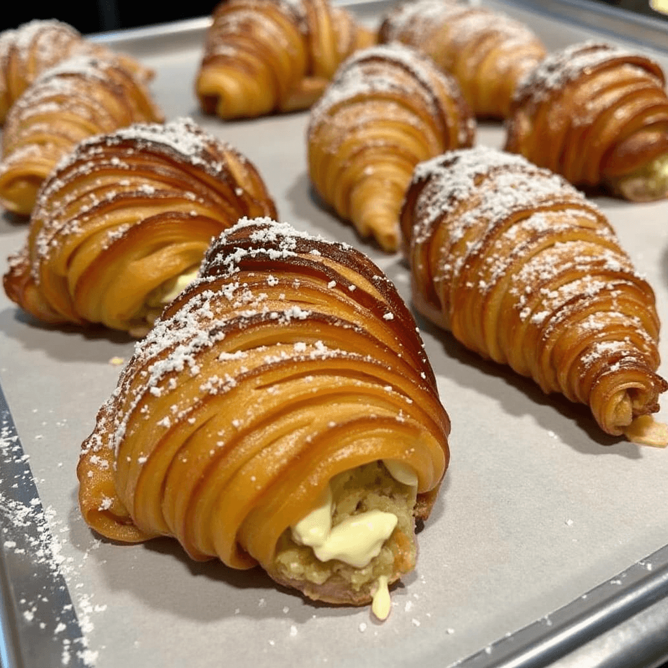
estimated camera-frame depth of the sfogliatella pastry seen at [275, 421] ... 27.8 centimetres
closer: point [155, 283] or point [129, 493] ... Point [129, 493]
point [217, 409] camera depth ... 28.1 centimetres
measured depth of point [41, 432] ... 35.4 centimetres
